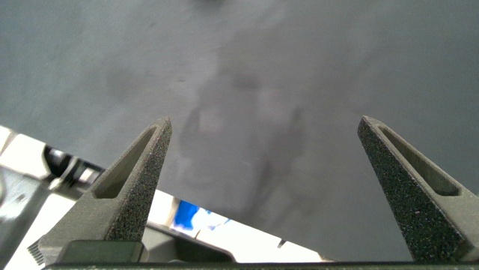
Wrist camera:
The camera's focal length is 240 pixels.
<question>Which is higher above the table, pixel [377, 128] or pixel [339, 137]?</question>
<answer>Pixel [377, 128]</answer>
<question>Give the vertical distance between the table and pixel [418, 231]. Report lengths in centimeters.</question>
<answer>18.8 cm</answer>
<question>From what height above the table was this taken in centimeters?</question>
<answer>25.6 cm</answer>
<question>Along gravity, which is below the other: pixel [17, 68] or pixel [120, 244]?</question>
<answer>Pixel [17, 68]</answer>
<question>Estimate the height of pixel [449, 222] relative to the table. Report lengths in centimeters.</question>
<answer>19.9 cm</answer>
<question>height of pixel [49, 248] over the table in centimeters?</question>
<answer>20.0 cm</answer>
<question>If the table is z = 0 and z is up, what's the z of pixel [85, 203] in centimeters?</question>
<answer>18.6 cm</answer>
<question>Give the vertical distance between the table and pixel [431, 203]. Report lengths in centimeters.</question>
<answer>19.1 cm</answer>
